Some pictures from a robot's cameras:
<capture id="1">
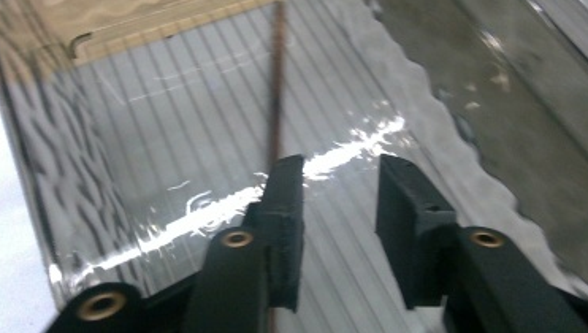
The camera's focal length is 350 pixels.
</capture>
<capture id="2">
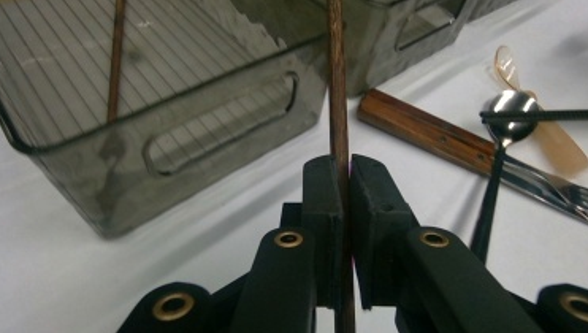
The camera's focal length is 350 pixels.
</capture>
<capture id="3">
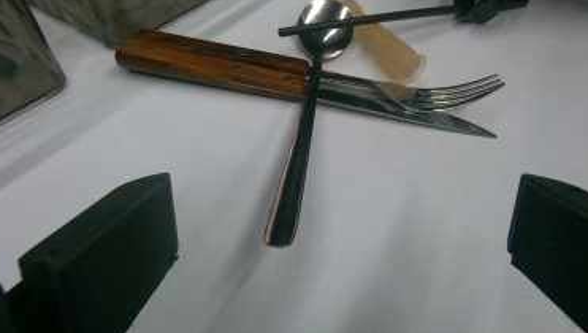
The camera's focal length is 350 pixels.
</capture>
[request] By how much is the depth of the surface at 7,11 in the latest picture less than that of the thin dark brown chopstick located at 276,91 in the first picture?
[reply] 5.1cm
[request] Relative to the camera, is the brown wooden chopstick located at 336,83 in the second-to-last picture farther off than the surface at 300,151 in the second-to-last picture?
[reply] no
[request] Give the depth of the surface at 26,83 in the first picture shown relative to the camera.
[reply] 11.8cm
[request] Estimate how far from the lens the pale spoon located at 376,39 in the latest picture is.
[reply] 20.7cm
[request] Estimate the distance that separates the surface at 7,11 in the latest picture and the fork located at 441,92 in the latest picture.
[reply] 21.0cm
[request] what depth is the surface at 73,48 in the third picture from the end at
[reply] 19.4cm
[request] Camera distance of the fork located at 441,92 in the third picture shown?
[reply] 19.7cm
